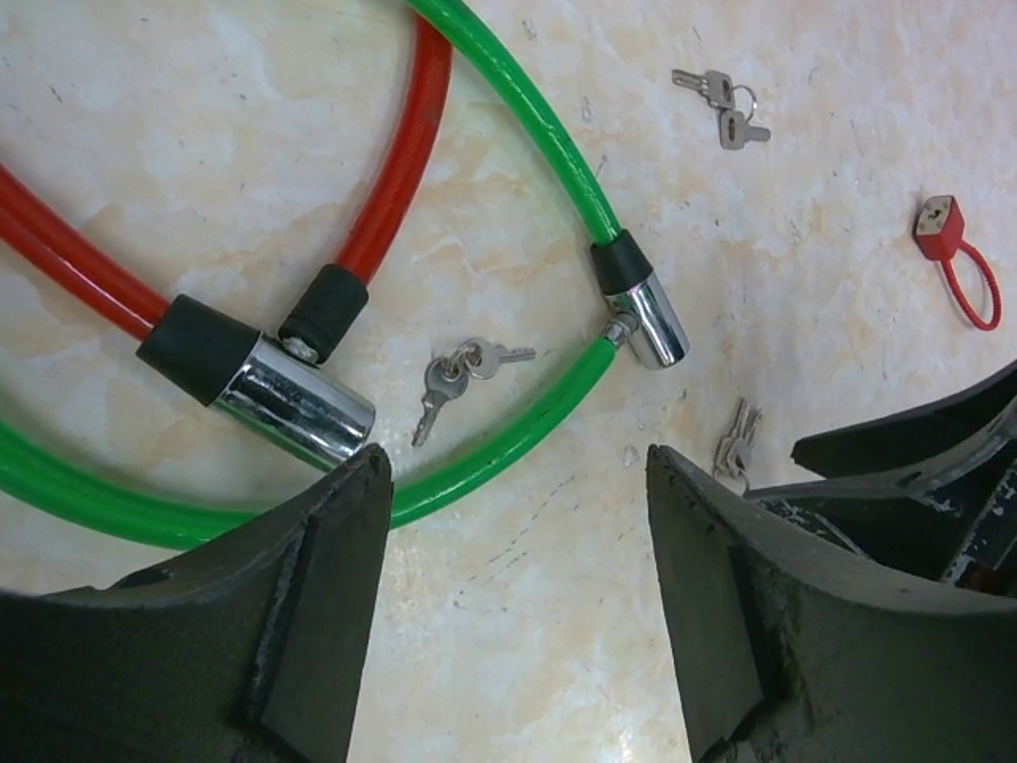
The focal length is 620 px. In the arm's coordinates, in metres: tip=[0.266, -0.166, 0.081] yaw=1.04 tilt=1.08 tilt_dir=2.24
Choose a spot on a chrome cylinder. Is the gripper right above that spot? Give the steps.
Chrome cylinder: pixel (277, 396)
Where the gripper would land: (405, 457)
Gap right in the picture: about -0.047 m
Gap up in the picture: about 0.017 m
Picture right, in the arm's axes = (cos(yaw), sin(yaw)) = (cos(1.04), sin(1.04)) = (0.506, 0.862)
Picture up, in the arm's axes = (-sin(yaw), cos(yaw)) = (-0.862, 0.506)
Move = gap right * picture right + gap up * picture up = -0.047 * (0.506, 0.862) + 0.017 * (-0.862, 0.506) = (-0.038, -0.032) m
New position = tip + move = (0.266, -0.166) + (-0.038, -0.032) = (0.228, -0.198) m
Distance to move = sqrt((-0.038)^2 + (-0.032)^2) = 0.050 m
Lined up (within 0.02 m)? 0.050 >= 0.02, so no
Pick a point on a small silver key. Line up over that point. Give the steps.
Small silver key: pixel (715, 86)
Where the gripper would land: (405, 457)
Gap right in the picture: about 0.154 m
Gap up in the picture: about 0.178 m
Picture right, in the arm's axes = (cos(yaw), sin(yaw)) = (cos(1.04), sin(1.04)) = (0.506, 0.862)
Picture up, in the arm's axes = (-sin(yaw), cos(yaw)) = (-0.862, 0.506)
Move = gap right * picture right + gap up * picture up = 0.154 * (0.506, 0.862) + 0.178 * (-0.862, 0.506) = (-0.076, 0.223) m
New position = tip + move = (0.266, -0.166) + (-0.076, 0.223) = (0.190, 0.057) m
Distance to move = sqrt((-0.076)^2 + 0.223^2) = 0.236 m
Lined up before moving (within 0.02 m)? 0.236 >= 0.02, so no
